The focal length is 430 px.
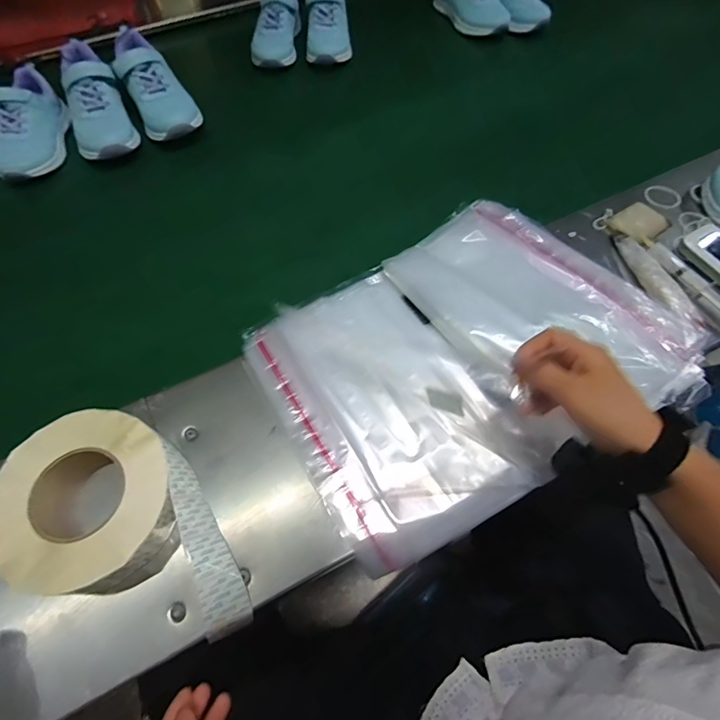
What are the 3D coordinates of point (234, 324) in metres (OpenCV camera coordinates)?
(-0.261, -0.073, 0.867)

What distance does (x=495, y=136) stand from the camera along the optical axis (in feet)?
2.093

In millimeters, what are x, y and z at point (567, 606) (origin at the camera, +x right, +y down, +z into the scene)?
(205, 246, 428)

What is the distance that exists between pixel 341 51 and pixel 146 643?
938mm

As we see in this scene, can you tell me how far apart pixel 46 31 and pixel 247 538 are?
99.8cm

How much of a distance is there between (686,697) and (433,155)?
71.4 centimetres

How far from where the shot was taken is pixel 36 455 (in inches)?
14.95

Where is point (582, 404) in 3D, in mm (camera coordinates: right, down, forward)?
(174, 35, 340)

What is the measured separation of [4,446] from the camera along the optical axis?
587 millimetres

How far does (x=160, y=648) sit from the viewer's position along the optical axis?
34.1 centimetres

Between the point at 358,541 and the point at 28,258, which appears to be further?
the point at 28,258

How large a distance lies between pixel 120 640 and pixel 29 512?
132 mm

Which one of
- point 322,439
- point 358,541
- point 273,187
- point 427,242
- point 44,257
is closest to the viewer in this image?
point 358,541

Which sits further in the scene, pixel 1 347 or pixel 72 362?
pixel 72 362

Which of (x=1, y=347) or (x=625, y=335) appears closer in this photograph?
(x=625, y=335)

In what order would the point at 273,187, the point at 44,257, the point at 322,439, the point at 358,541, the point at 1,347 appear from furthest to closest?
the point at 273,187, the point at 44,257, the point at 1,347, the point at 322,439, the point at 358,541

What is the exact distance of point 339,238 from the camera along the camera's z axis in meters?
0.855

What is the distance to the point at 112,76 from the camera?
2.166 feet

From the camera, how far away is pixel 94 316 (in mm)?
745

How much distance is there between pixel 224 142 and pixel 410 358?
1.986 feet

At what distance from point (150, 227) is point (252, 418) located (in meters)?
0.544

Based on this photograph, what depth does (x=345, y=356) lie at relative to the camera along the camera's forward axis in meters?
0.476

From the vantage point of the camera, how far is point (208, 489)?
407 millimetres
